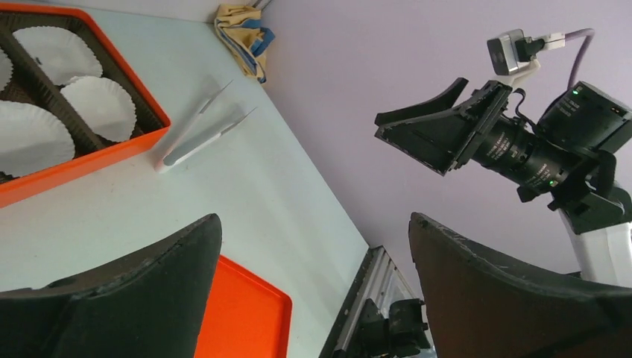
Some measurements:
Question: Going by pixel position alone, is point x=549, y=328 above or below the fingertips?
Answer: In the image, point x=549, y=328 is below the fingertips.

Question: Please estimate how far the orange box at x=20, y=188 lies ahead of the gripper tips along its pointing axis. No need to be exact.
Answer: Looks like 11 cm.

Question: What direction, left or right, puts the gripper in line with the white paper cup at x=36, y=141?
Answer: Left, as far as I can tell.

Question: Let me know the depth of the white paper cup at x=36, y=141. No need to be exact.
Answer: I'd say 36 cm.

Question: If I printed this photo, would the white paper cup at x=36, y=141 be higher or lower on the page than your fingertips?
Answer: In the photo, the white paper cup at x=36, y=141 appears higher than the fingertips.

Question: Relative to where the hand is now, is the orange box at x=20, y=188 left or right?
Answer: Going by the photo, left.

